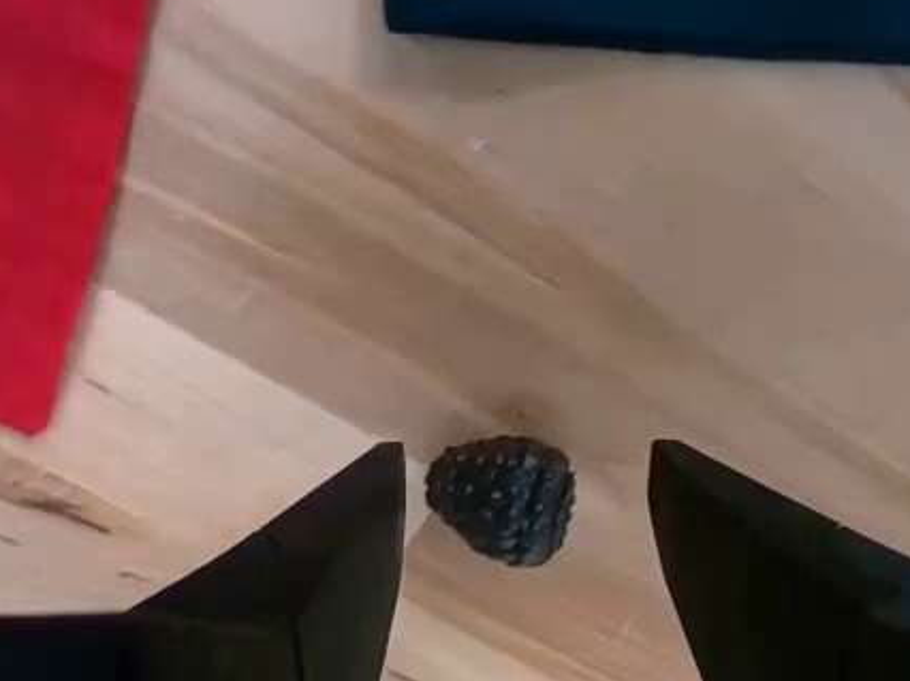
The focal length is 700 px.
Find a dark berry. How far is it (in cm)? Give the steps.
Location: (500, 496)
Opposite edges: (426, 501), (575, 501)
Size in the image = 575 - 426 = 149 px
Physical size ≈ 2.8 cm
Depth = focal length × physical size / size in the image = 700 × 2.8 / 149 = 13.2 cm
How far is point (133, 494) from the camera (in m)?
0.141
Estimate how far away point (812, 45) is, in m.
0.106
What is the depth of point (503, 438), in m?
0.130
